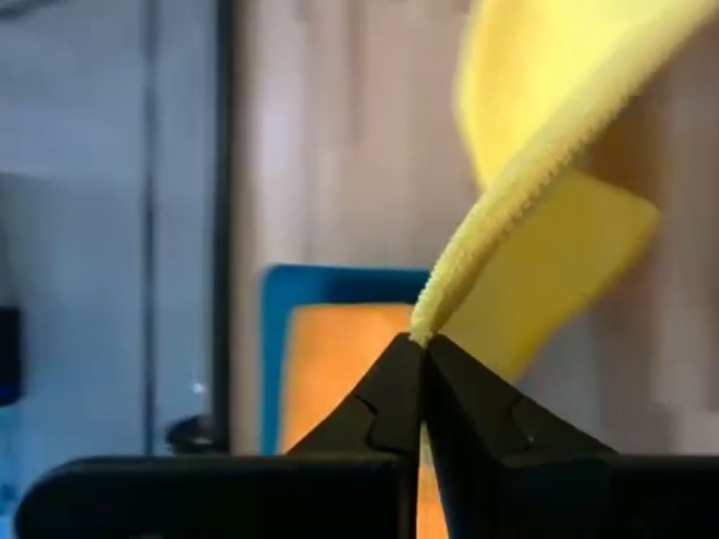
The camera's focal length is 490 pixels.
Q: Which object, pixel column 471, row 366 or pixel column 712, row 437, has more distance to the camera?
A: Looking at pixel column 471, row 366 and pixel column 712, row 437, the one further back is pixel column 712, row 437.
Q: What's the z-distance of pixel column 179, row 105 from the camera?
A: Pixel column 179, row 105 appears at a camera distance of 20.7 in.
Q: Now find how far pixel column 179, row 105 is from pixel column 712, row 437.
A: distance from pixel column 712, row 437 to pixel column 179, row 105 is roughly 21.5 in
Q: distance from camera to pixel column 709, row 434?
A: Seen from the camera, pixel column 709, row 434 lies at a depth of 10.8 in.
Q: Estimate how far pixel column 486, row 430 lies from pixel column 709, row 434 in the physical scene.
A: A string stretched from pixel column 709, row 434 to pixel column 486, row 430 would measure 11.6 in.
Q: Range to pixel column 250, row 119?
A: Pixel column 250, row 119 is at a depth of 18.4 in.
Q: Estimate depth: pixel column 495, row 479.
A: The camera sees pixel column 495, row 479 at a depth of 2.3 in.
